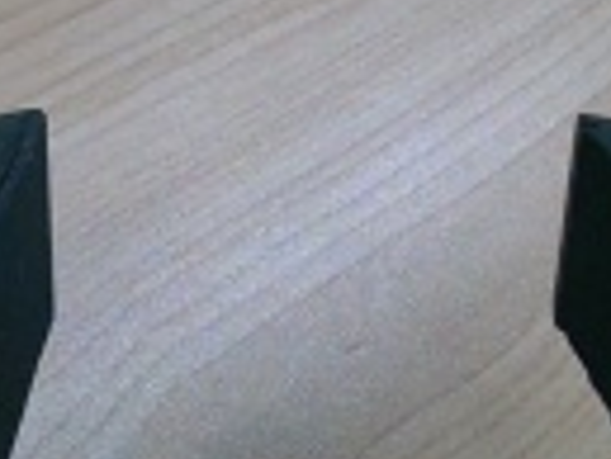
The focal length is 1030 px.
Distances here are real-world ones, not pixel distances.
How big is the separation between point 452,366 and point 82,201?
5.8 centimetres

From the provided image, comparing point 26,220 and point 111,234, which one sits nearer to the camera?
point 26,220

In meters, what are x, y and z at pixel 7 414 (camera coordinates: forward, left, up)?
(0.083, 0.024, -0.015)

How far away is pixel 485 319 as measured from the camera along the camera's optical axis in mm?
148

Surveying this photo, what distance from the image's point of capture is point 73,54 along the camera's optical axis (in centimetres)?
16.6

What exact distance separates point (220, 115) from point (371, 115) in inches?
0.95

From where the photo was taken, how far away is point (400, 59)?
6.81 inches

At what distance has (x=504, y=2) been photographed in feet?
0.602

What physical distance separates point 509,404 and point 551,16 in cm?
7.5

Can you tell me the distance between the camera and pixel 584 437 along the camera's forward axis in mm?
140

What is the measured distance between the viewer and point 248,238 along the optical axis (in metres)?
0.150

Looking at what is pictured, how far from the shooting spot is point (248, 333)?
0.142m

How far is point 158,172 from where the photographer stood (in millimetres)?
155

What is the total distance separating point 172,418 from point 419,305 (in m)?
0.038

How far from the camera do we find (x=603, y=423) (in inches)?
5.55

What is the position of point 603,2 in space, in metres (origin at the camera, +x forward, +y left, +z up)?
(0.186, -0.053, 0.041)

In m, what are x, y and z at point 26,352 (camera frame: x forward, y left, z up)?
(0.091, 0.025, -0.011)

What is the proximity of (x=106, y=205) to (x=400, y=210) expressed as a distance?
1.72 inches

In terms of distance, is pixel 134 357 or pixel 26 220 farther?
pixel 134 357

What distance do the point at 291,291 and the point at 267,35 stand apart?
5.0cm
